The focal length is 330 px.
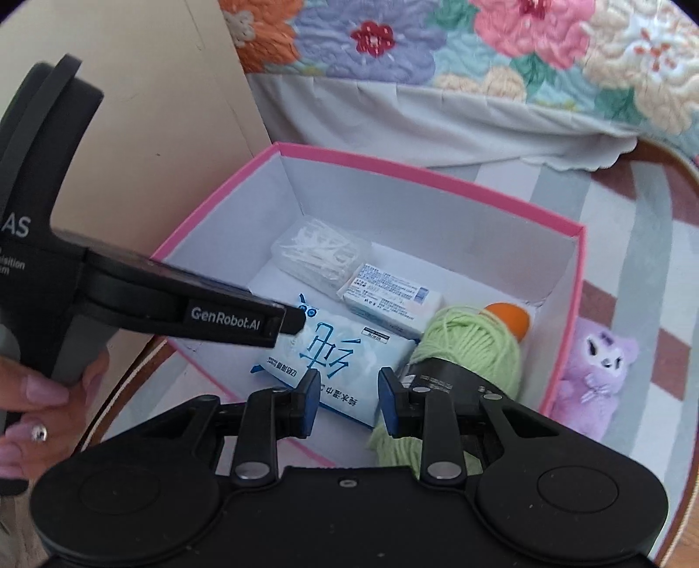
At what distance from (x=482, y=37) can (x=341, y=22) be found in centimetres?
15.3

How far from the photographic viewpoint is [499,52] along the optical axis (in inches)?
9.61

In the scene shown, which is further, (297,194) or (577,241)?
(297,194)

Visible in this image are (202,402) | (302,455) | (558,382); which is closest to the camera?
(202,402)

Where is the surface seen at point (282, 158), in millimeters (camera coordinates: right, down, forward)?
(-65, -144, 298)

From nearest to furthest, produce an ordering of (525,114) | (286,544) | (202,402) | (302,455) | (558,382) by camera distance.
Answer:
(286,544)
(202,402)
(558,382)
(302,455)
(525,114)

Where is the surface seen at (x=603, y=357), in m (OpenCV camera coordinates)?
(0.195, 0.042, 0.190)

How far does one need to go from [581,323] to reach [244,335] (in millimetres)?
239

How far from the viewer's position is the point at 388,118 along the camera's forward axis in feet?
1.112

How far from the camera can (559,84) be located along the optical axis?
22.6 centimetres

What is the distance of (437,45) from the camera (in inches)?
10.38

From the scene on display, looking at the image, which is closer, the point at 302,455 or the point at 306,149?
the point at 302,455

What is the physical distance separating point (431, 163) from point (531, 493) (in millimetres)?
382

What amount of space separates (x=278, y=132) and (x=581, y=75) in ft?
1.234

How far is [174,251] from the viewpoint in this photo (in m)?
0.243

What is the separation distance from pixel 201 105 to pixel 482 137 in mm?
308

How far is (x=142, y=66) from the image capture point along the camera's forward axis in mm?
182

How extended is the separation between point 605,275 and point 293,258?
0.327m

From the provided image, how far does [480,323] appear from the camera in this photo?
7.51 inches

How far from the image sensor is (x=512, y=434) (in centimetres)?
6.7

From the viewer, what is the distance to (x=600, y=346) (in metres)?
0.194

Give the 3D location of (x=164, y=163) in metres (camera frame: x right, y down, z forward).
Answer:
(-0.174, -0.133, 0.254)

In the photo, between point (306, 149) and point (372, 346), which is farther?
point (306, 149)
